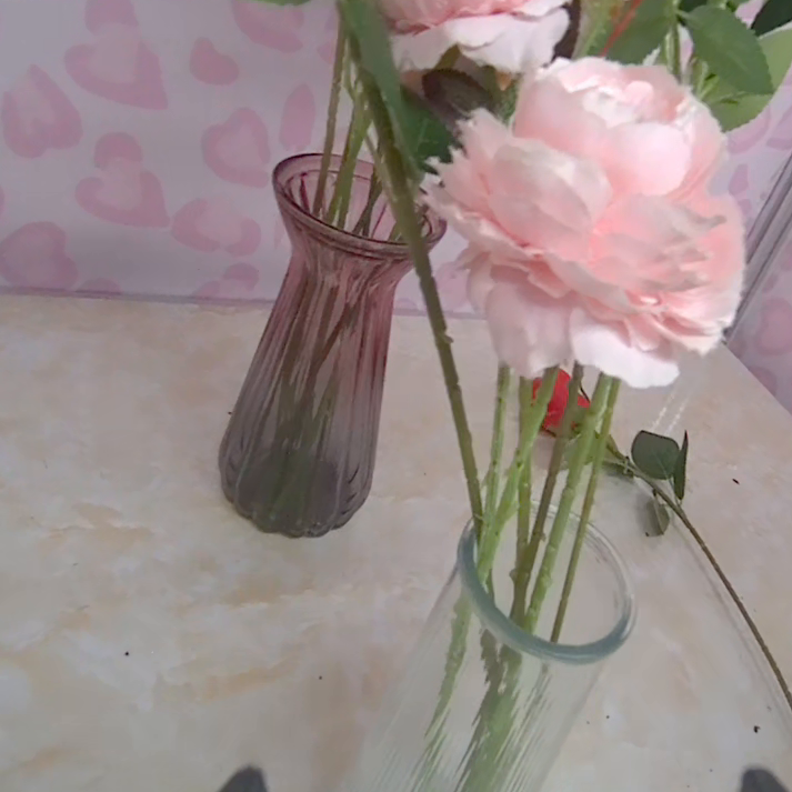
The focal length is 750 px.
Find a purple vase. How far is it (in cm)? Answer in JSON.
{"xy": [298, 448], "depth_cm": 45.8}
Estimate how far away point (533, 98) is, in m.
0.158
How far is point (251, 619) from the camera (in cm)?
43.9
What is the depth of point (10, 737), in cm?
35.2
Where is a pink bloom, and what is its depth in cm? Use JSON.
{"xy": [587, 211], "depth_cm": 14.4}
